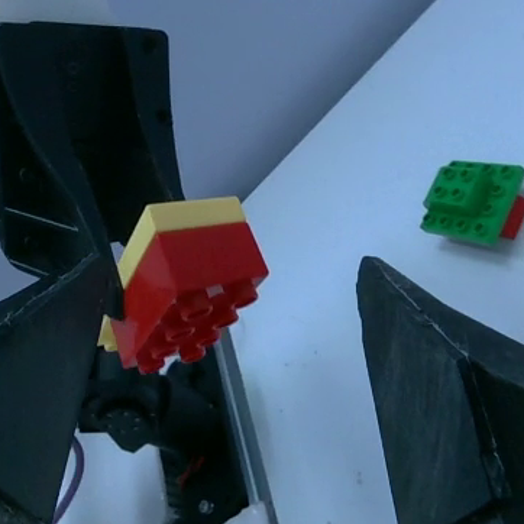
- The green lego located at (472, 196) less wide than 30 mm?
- No
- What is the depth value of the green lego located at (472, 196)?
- 407 mm
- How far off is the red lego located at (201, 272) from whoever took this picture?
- 164 mm
